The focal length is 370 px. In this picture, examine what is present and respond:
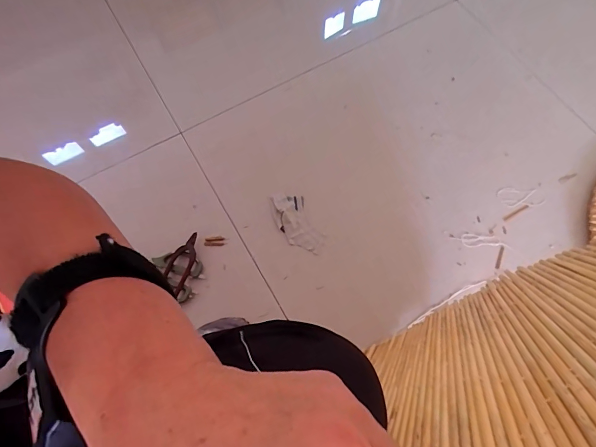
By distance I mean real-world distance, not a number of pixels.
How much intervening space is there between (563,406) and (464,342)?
20.0 centimetres

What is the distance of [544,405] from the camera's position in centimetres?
23.9

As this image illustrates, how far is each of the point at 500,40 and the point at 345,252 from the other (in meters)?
0.758

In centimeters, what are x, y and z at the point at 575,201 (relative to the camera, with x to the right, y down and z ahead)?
(59.4, -4.7, 78.6)

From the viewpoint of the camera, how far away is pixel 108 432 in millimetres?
123

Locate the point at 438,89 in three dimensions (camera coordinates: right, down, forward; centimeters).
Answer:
(35.1, -33.4, 91.6)

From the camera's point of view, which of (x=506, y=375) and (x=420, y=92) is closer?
(x=506, y=375)

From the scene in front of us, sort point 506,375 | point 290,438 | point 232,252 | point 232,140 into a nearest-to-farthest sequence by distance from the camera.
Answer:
point 290,438
point 506,375
point 232,252
point 232,140

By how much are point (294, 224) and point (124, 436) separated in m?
0.657

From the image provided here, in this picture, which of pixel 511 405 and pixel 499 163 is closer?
pixel 511 405

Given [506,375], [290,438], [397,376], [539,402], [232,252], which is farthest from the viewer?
[232,252]

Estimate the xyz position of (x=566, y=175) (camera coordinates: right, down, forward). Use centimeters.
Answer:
(59.8, -10.7, 81.5)

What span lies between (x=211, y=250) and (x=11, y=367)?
510mm

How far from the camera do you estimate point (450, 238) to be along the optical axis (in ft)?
2.499

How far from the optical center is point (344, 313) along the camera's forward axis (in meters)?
0.718

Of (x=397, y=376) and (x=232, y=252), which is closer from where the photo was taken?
(x=397, y=376)

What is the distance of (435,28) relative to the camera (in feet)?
3.238

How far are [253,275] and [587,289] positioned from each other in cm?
53.5

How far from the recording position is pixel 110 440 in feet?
0.399

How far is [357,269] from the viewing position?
0.737 meters

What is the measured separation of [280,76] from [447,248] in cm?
58.7

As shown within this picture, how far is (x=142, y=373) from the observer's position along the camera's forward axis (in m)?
0.136

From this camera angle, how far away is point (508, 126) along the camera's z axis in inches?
34.48
